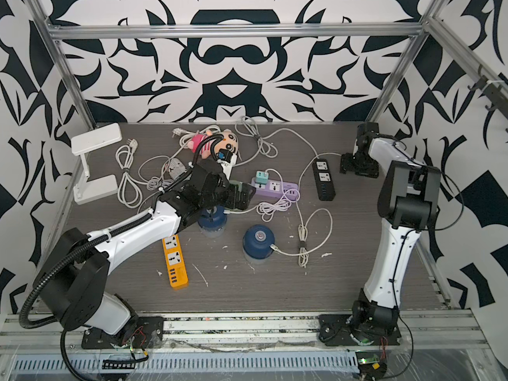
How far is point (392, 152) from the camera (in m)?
0.702
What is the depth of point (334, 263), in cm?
87.0
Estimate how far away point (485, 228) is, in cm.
73.8
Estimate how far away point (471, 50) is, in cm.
77.4
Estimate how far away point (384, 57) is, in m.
1.026
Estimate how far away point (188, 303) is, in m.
0.806
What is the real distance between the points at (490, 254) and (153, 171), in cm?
98.2
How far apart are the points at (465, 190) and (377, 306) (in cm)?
42.0
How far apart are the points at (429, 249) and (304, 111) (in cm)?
64.2
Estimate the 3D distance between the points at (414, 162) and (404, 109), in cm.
49.9
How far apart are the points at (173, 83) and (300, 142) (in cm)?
54.5
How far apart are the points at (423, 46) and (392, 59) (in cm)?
9.6
